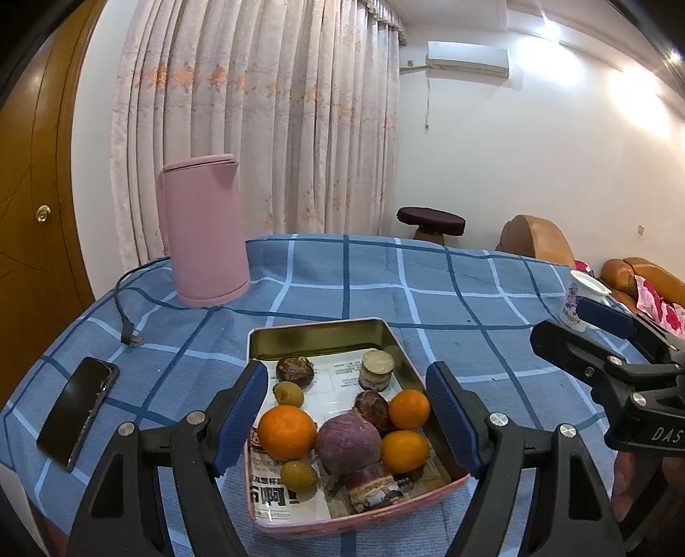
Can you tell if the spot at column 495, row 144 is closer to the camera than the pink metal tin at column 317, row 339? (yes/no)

No.

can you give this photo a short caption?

robot gripper reaching toward a tin of fruit

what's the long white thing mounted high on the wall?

an air conditioner

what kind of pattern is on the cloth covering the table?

a plaid of crossing lines

